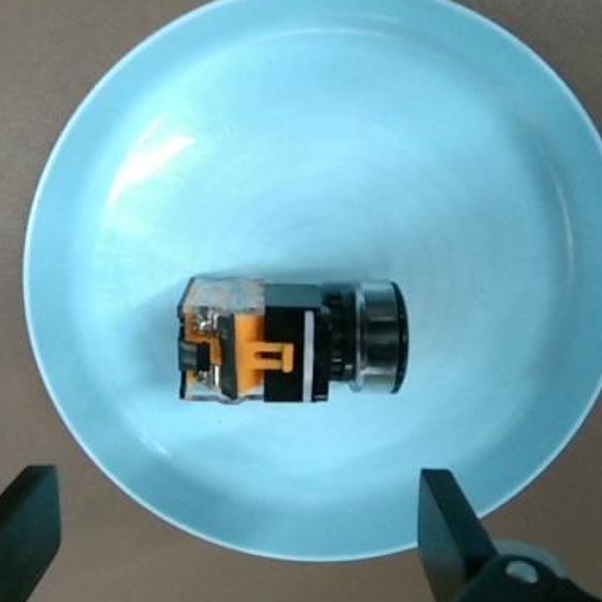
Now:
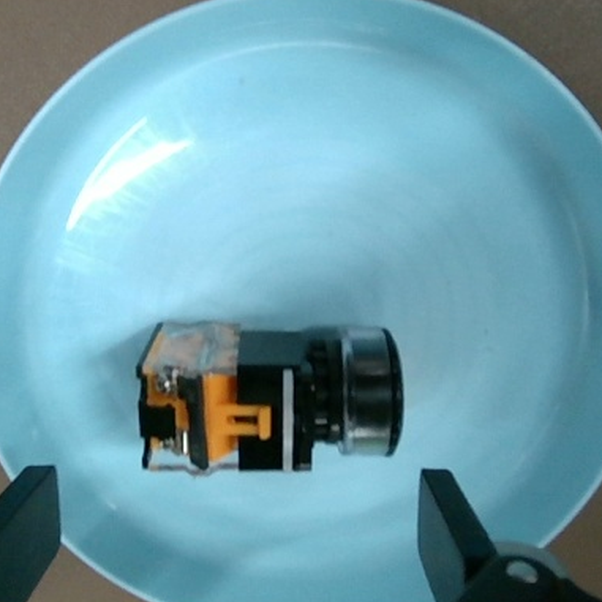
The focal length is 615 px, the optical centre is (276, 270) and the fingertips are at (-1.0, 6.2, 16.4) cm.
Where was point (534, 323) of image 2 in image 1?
[525, 283]
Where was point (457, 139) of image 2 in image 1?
[459, 119]
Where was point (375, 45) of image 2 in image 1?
[389, 32]
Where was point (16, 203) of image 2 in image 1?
[69, 170]
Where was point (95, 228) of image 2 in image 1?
[137, 192]
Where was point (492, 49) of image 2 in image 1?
[489, 36]
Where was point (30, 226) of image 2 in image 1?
[81, 190]
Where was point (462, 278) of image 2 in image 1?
[461, 241]
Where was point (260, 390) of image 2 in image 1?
[285, 329]
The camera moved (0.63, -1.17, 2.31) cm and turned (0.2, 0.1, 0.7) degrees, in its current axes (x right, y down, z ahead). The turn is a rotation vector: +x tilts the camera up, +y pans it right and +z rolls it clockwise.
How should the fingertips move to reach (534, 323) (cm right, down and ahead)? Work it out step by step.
In image 1: (525, 283)
Lens distortion: small
With the camera's turn undone = (525, 283) rotated by (-0.2, -0.1, -0.7) degrees = (524, 282)
Parallax in y = 282 - 323 = -41 px
Pixels from centre = 282 - 270 = 12 px
Depth = (focal length * move down - pixels from centre * move ahead) / parallax = (615 * (-1.17) - 12 * 2.31) / (-41) = (-719.55 - 27.72) / (-41) = -747.27 / (-41) = 18.2 cm
Right of the camera = (x - centre x) * depth / focal length = (534 - 276) * 18.2 / 615 = 7.6 cm
Down from the camera = (y - centre y) * depth / focal length = (323 - 270) * 18.2 / 615 = 1.6 cm
Offset = (right, down, depth) - fingertips = (7.6, 1.6, 18.2) - (-1.0, 6.2, 16.4) = (8.6, -4.6, 1.8) cm
Would the fingertips close on that exact spot? no
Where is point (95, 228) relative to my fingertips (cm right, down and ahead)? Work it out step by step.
In image 1: (137, 192)
Lens distortion: small
With the camera's turn undone = (137, 192) rotated by (-0.2, -0.1, -0.7) degrees = (135, 196)
Parallax in x = 135 - 95 = 40 px
Pixels from centre = 135 - 276 = -141 px
Depth = (focal length * move right - pixels from centre * move ahead) / parallax = (615 * 0.63 - (-141) * 2.31) / 40 = (387.45 - (-325.71)) / 40 = 713.16 / 40 = 17.8 cm
Right of the camera = (x - centre x) * depth / focal length = (95 - 276) * 17.8 / 615 = -5.2 cm
Down from the camera = (y - centre y) * depth / focal length = (228 - 270) * 17.8 / 615 = -1.2 cm
Offset = (right, down, depth) - fingertips = (-5.2, -1.2, 17.8) - (-1.0, 6.2, 16.4) = (-4.2, -7.4, 1.4) cm
Would the fingertips close on that exact spot? no
